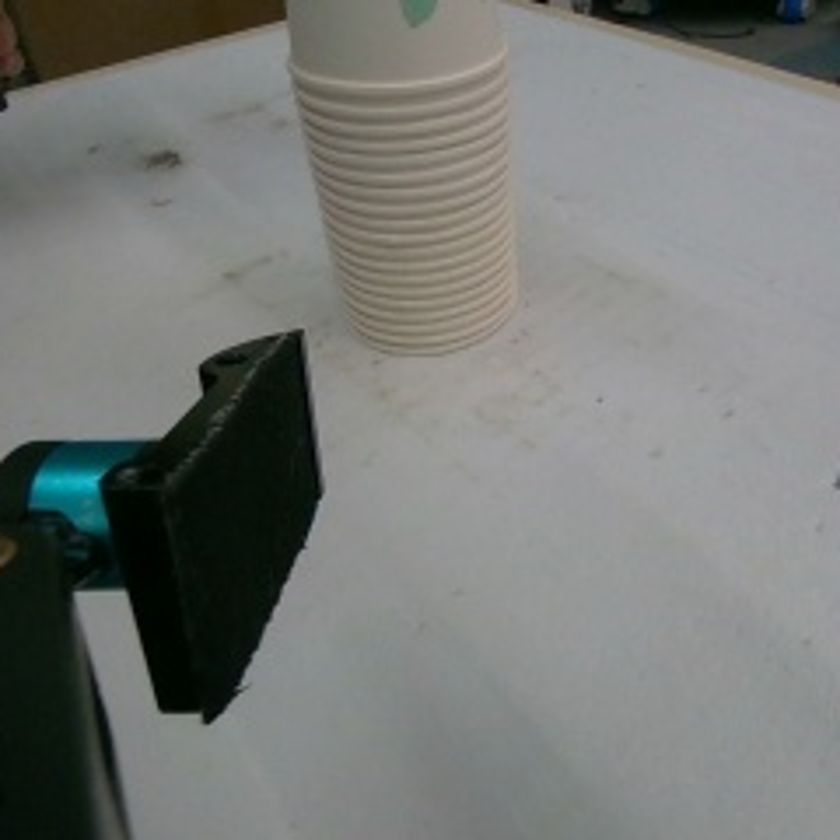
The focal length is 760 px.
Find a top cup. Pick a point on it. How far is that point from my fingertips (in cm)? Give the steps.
Where the fingertips would meet: pixel (581, 463), depth ≈ 11.2 cm
Top cup: pixel (393, 43), depth ≈ 21.9 cm
Forward = object depth − fingertip depth = 21.9 − 11.2 = 10.7 cm
Right of the fingertips ≈ -4.6 cm
Down from the fingertips ≈ -11.5 cm
Total distance = √(forward² + right² + down²) = √(10.7² + (-4.6)² + (-11.5)²) = 16.4 cm
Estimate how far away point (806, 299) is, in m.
0.309
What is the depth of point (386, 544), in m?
0.225
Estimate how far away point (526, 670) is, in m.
0.195
